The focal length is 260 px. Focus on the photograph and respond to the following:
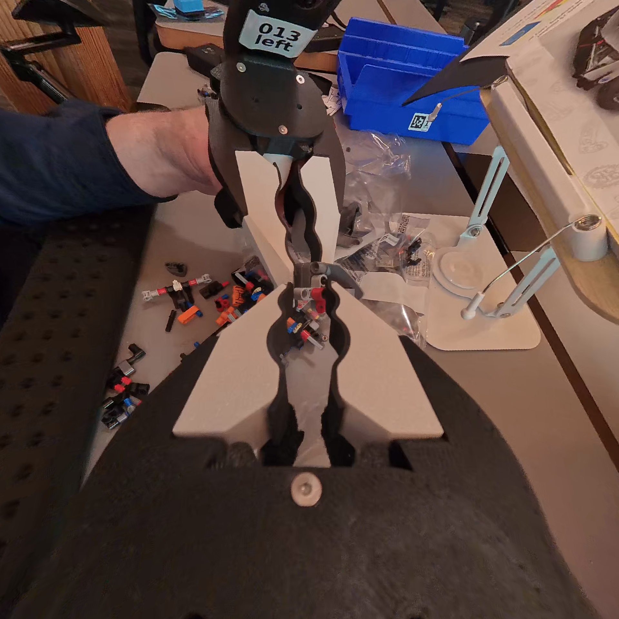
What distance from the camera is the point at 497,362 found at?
12.24 inches

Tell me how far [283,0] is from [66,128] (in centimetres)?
24.6

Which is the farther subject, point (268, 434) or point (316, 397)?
point (316, 397)

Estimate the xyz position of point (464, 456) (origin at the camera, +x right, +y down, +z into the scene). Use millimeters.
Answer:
(35, 33, 59)

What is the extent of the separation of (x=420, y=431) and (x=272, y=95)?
20.5 cm

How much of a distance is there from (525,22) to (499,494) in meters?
0.496

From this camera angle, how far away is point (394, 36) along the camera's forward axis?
0.535 m

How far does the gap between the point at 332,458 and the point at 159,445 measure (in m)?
0.216

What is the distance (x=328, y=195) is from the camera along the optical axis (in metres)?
0.184

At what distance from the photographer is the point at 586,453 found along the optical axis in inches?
10.76

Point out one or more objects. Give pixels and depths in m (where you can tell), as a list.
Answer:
- curved grey hose (345, 274): 0.166 m
- white stand (485, 304)
- blue bin (402, 83): 0.436 m

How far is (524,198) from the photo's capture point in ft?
1.573

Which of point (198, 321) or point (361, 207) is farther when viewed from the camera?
point (361, 207)

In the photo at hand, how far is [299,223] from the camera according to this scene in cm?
21.0

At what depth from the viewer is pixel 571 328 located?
1.151ft

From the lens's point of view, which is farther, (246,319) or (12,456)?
(12,456)

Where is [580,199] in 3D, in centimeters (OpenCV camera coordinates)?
(17.7, -7.2, 16.9)

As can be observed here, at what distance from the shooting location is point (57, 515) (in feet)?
0.606
